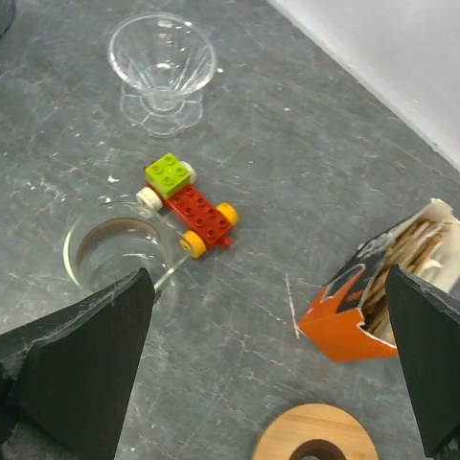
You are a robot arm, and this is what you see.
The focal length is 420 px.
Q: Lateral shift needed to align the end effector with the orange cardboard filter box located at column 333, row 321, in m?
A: My estimate is 0.052 m to the right.
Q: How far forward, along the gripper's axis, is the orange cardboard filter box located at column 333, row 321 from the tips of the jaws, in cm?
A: 8.1 cm in the pointing direction.
